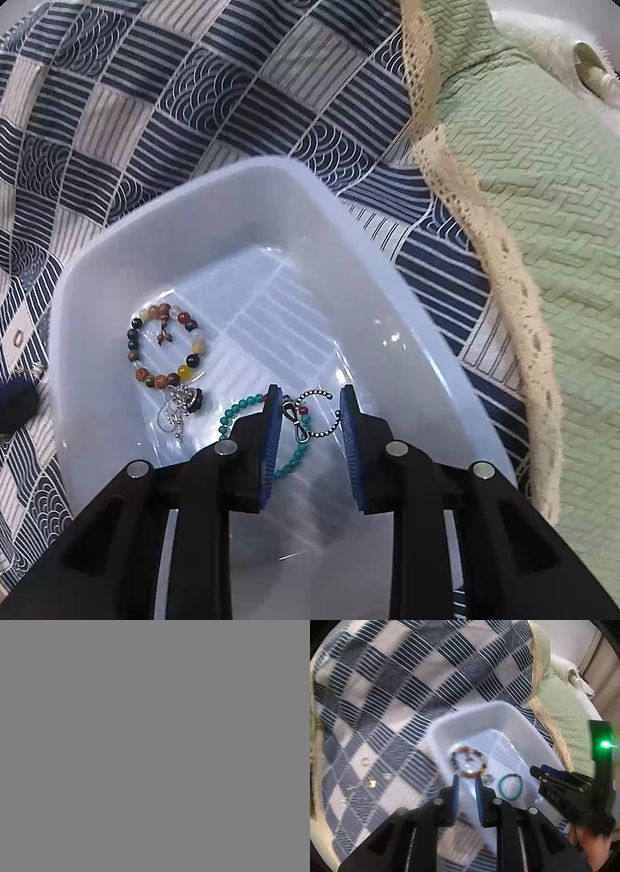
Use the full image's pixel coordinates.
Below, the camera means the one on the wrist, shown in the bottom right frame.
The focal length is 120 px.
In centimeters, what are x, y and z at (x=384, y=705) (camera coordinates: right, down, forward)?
(-20.8, -11.3, 24.2)

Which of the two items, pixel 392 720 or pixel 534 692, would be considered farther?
pixel 534 692

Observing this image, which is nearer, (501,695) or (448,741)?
(448,741)

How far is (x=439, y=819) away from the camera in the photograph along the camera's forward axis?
0.066m

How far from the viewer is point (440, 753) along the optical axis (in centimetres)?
18.0

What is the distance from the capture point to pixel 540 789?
117mm

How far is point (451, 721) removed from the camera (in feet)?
0.719

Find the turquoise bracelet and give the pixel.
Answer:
[510,786]

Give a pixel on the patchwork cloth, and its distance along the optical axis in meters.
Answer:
[397, 678], 0.208 meters

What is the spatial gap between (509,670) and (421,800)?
39.7 centimetres

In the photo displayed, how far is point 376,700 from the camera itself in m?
0.224

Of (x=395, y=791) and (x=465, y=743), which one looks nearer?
(x=395, y=791)

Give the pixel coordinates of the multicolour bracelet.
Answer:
(469, 762)

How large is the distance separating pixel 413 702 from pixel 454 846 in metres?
0.337

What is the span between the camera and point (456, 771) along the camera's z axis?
9.18 inches

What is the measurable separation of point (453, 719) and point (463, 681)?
124mm

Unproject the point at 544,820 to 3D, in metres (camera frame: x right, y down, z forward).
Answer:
(0.051, 0.045, 0.052)

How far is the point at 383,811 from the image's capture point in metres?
0.174

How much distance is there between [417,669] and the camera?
0.214 meters

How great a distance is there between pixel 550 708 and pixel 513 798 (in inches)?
11.66
